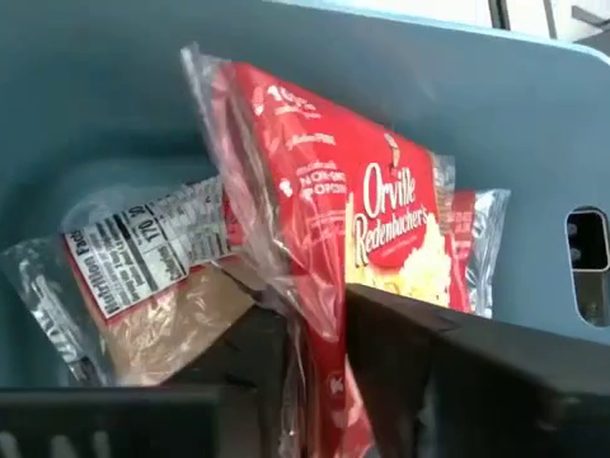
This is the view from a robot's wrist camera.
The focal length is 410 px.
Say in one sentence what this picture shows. A dark gripper is at a red Orville Redenbacher's popcorn package above a blue-grey bin that has other packaged items in it.
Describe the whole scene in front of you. My dark gripper fingers reach in from the bottom of the view and are closed around a red, plastic-wrapped popcorn package. Behind it is a blue-grey bin with a handle opening on the right, holding a clear-wrapped brown item with a nutrition label and another red and silver package. A bit of a bright surface with dark lines shows beyond the bin at the top right.
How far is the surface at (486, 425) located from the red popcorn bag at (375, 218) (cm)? 7.7 centimetres
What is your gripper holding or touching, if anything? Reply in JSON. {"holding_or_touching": "red Orville Redenbacher's popcorn package"}
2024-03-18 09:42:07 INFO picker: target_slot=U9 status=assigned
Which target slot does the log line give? The target slot is U9.
